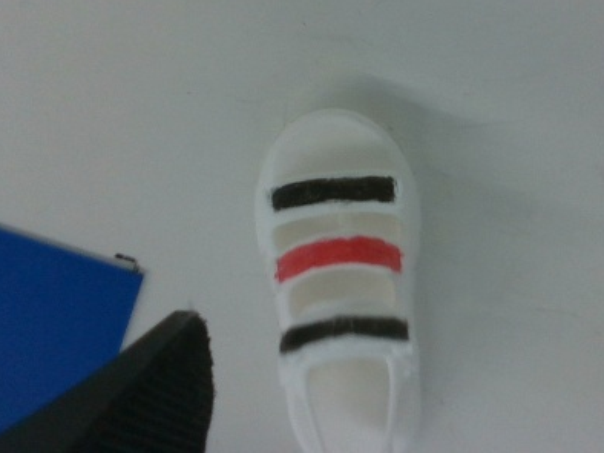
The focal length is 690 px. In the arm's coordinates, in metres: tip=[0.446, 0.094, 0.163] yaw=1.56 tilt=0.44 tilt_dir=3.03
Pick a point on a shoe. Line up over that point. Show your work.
Shoe: at (338, 208)
Where the gripper would land: (389, 314)
Gap right in the image: about -0.015 m
Gap up in the image: about 0.032 m
Image right, in the arm's axes = (cos(yaw), sin(yaw)) = (cos(1.56), sin(1.56)) = (0.011, 1.000)
Image up, in the arm's axes = (-sin(yaw), cos(yaw)) = (-1.000, 0.011)
Move = gap right * image right + gap up * image up = -0.015 * (0.011, 1.000) + 0.032 * (-1.000, 0.011) = (-0.032, -0.015) m
New position = tip + move = (0.446, 0.094) + (-0.032, -0.015) = (0.414, 0.079) m
Length of the move = sqrt((-0.032)^2 + (-0.015)^2) = 0.035 m
Lined up before moving (within 0.02 m)? 0.035 >= 0.02, so no
